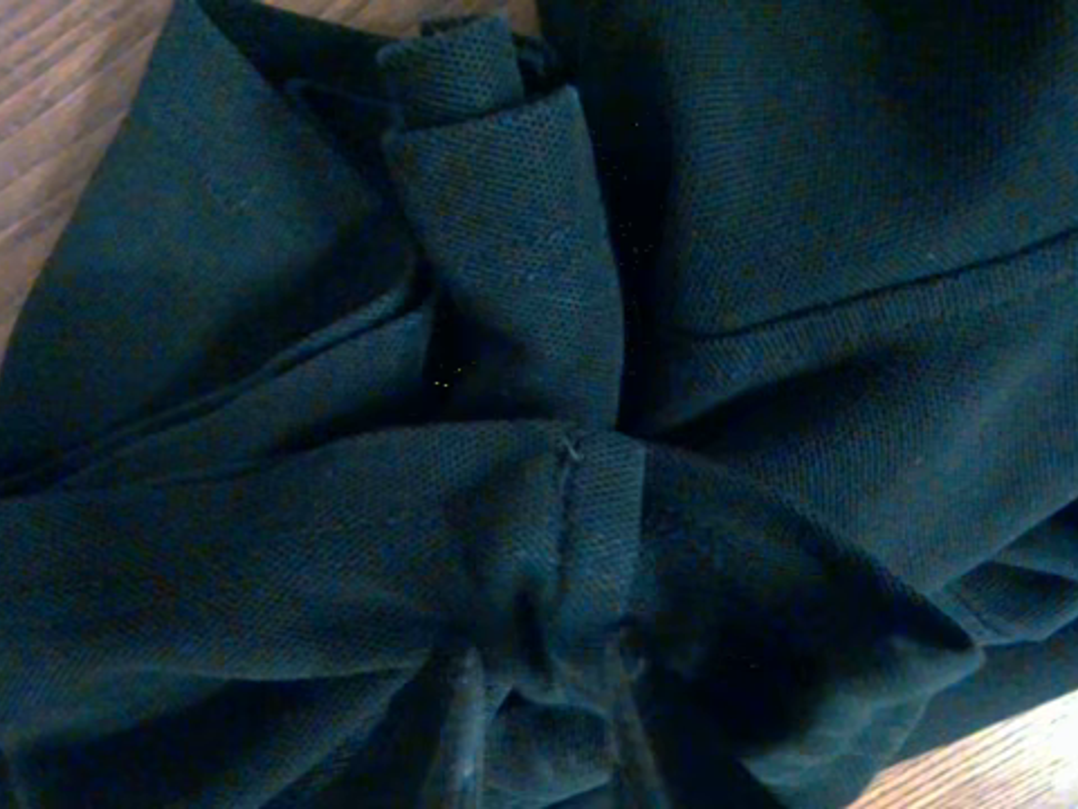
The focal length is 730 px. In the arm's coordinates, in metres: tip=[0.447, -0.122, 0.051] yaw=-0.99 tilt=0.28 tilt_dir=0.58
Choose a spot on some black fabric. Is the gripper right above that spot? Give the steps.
Black fabric: pixel (650, 468)
Spot straight below the gripper: (542, 655)
Offset right in the picture: about 0.015 m
Offset up in the picture: about 0.023 m
Picture right, in the arm's axes = (cos(yaw), sin(yaw)) = (cos(-0.99), sin(-0.99)) = (0.549, -0.836)
Picture up, in the arm's axes = (-sin(yaw), cos(yaw)) = (0.836, 0.549)
Move = offset right * picture right + offset up * picture up = 0.015 * (0.549, -0.836) + 0.023 * (0.836, 0.549) = (0.027, 0.000) m
Target = tip + move = (0.447, -0.122) + (0.027, 0.000) = (0.474, -0.122) m
Length of the move = sqrt(0.027^2 + 0.000^2) = 0.027 m
Lined up (within 0.02 m)? 0.027 >= 0.02, so no
